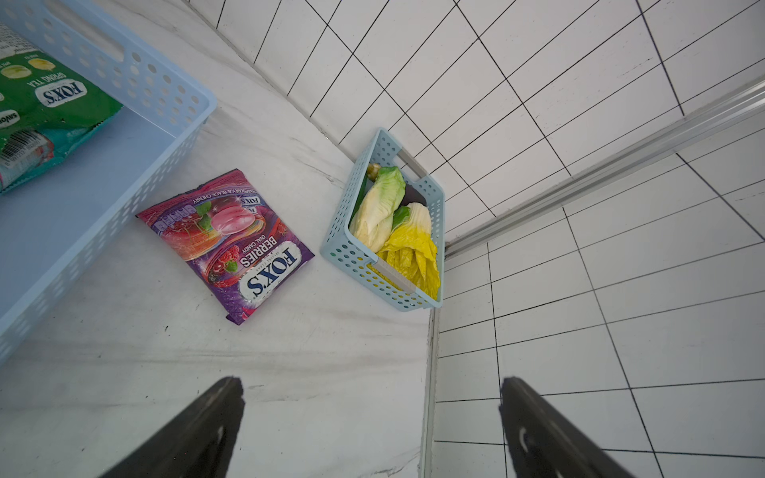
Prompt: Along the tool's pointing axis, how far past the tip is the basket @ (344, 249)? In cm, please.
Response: 28.0

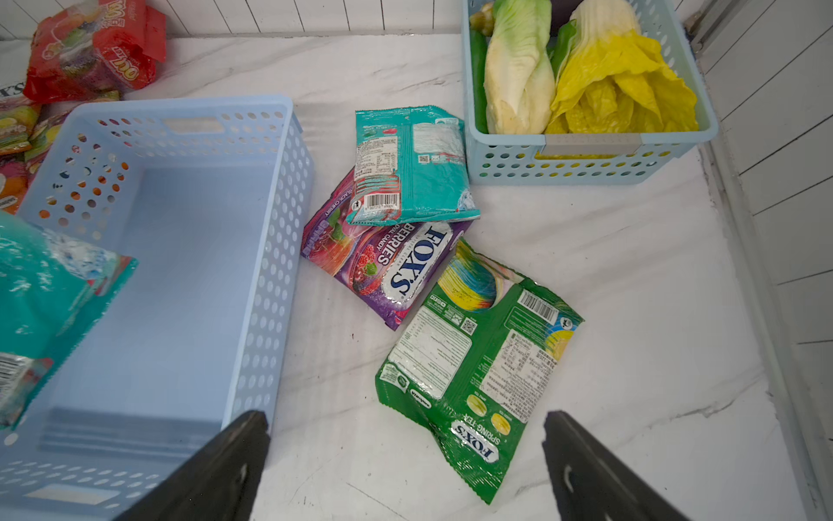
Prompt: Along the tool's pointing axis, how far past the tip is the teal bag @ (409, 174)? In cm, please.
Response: 25.2

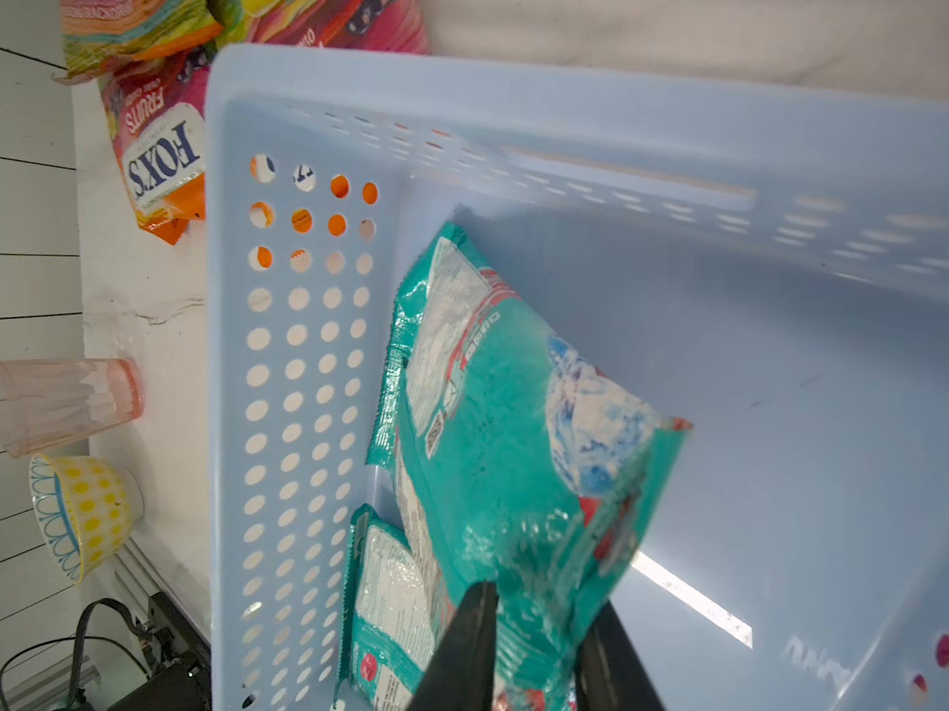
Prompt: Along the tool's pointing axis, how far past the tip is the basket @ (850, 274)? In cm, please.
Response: 6.2

